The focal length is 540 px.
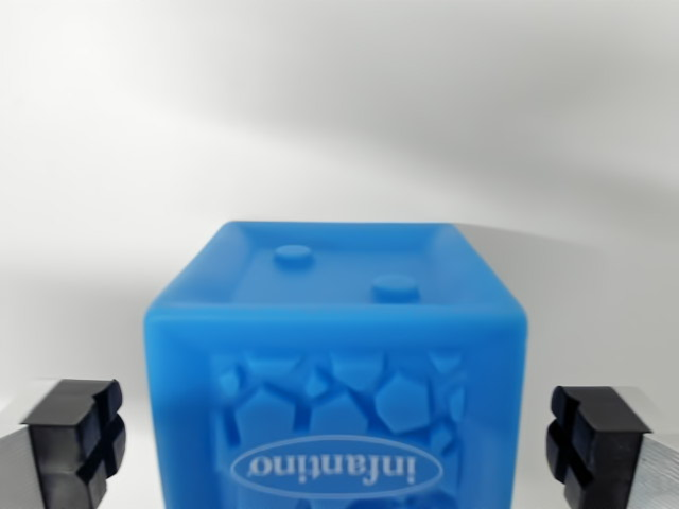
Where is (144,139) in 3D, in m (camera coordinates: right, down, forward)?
(-0.045, -0.026, 0.120)

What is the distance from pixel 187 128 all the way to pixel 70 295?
0.050 m

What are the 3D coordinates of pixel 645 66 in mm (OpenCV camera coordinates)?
(63, -40, 114)

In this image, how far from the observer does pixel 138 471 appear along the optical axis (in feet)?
0.474

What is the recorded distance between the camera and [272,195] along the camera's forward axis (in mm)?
123

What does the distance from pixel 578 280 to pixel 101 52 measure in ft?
0.388

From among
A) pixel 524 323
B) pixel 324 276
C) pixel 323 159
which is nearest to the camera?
pixel 524 323

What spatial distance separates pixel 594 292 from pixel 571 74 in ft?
0.165

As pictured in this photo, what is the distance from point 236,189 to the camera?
0.123 m

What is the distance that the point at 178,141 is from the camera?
0.393 feet

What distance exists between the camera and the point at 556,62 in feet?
0.374

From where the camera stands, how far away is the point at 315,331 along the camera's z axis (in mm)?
78

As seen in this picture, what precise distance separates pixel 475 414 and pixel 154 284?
0.274 feet

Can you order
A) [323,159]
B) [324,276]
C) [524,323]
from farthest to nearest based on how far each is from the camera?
[323,159] > [324,276] > [524,323]

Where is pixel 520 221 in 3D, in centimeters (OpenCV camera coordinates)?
(4.0, -0.8, 12.4)

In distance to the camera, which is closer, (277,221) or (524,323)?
(524,323)

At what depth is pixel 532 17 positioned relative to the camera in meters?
0.112

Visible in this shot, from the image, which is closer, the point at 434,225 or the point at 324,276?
the point at 324,276

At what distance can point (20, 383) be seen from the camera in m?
0.137

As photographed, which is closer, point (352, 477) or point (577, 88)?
point (352, 477)

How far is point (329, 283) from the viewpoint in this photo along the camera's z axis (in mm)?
94
